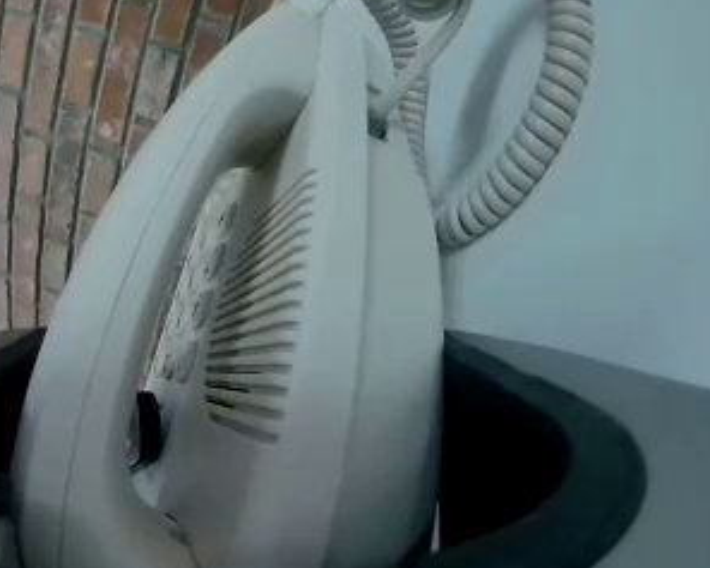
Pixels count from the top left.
What's the camera-distance offset of the spot at pixel x=61, y=279 beyond the spot at pixel x=173, y=63 (inches)? A rough figure will do. -> The offset in depth of the spot at pixel x=61, y=279 relative to the spot at pixel x=173, y=63 is 6 inches.
What's the camera-distance offset of the spot at pixel x=452, y=185 beyond the spot at pixel x=569, y=154 (inches)? A rough figure will do. -> The offset in depth of the spot at pixel x=452, y=185 relative to the spot at pixel x=569, y=154 is 2 inches.
What's the camera-distance offset of the spot at pixel x=492, y=109 beyond the spot at pixel x=449, y=339 (inches)? A rough figure will do. -> The offset in depth of the spot at pixel x=492, y=109 relative to the spot at pixel x=449, y=339 is 2 inches.
Depth reading at the spot at pixel x=339, y=329 (inches)? A rough figure will do. -> Along the camera's viewing axis, the spot at pixel x=339, y=329 is 3 inches out.
Can you estimate how far the spot at pixel x=569, y=154 is from the spot at pixel x=452, y=185 (inches)? A rough figure will do. -> The direct distance between the spot at pixel x=452, y=185 and the spot at pixel x=569, y=154 works out to 2 inches.
Find the distance between the spot at pixel x=492, y=109 and the spot at pixel x=173, y=63. Give it in inches. A rough figure will do. -> Measured in 3D, the distance from the spot at pixel x=492, y=109 to the spot at pixel x=173, y=63 is 18 inches.
